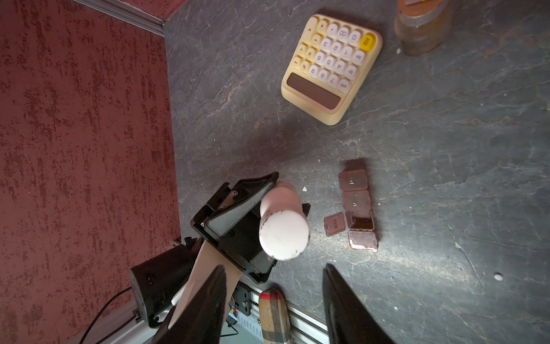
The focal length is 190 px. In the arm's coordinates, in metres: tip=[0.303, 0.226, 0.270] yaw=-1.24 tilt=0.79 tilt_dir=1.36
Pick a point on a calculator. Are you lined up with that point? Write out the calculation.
Calculator: pixel (337, 52)
Where the gripper would land, going straight down: (303, 251)
Offset right in the picture ≈ -0.060 m (measured in the arm's xy plane; from this camera angle, the point appears right of the landing spot)
Offset up in the picture ≈ 0.191 m
Picture right, in the arm's axes = (cos(yaw), sin(yaw)) = (cos(-1.24), sin(-1.24)) = (0.325, -0.946)
Picture up, in the arm's axes = (-sin(yaw), cos(yaw)) = (0.946, 0.325)
Move = offset right × picture right + offset up × picture up = -0.060 × (0.325, -0.946) + 0.191 × (0.946, 0.325) = (0.161, 0.119) m
New position = tip + move = (0.303, 0.226) + (0.161, 0.119) = (0.464, 0.345) m
Distance to move = √(0.161² + 0.119²) = 0.200 m
Lined up (within 0.02 m)? 0.200 ≥ 0.02, so no
